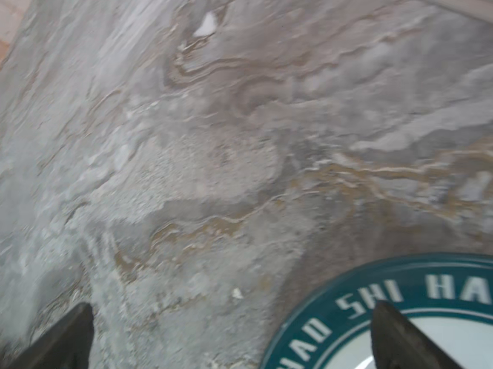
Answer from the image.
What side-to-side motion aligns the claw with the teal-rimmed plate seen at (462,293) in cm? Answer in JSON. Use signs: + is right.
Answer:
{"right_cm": 10.0}
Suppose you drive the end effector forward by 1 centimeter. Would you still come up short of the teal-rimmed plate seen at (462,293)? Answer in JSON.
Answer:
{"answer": true}
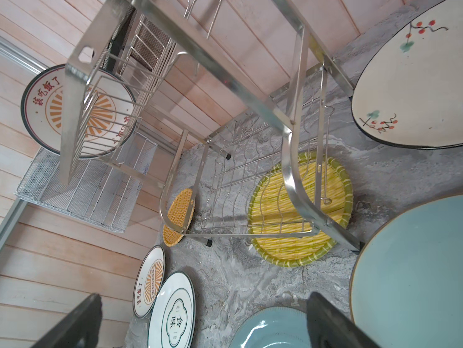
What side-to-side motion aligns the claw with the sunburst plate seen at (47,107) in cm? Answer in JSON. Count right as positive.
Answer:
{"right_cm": -26.3}
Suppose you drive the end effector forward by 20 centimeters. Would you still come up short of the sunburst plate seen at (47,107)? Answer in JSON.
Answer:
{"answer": true}
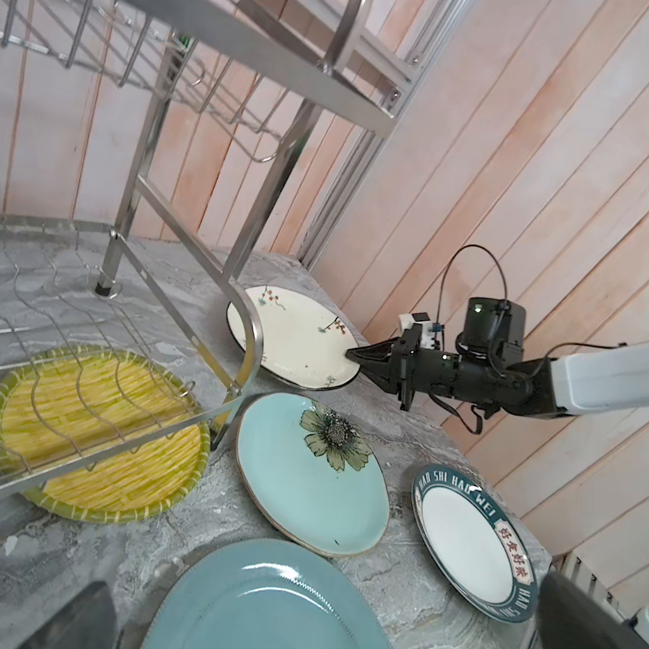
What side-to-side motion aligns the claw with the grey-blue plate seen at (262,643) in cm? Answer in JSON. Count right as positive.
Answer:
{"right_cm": -4.6}
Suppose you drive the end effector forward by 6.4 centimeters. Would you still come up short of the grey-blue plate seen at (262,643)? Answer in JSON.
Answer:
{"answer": true}
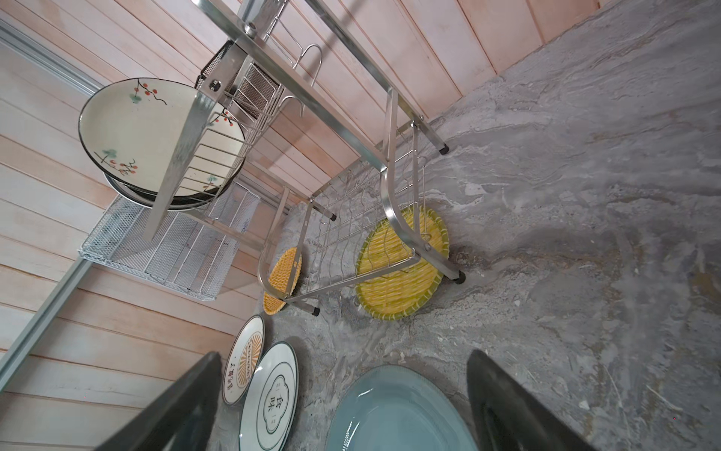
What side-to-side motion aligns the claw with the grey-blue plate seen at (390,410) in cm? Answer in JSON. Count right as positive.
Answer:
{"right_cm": 6.0}
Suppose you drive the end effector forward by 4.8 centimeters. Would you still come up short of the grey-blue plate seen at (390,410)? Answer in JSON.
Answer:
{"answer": true}
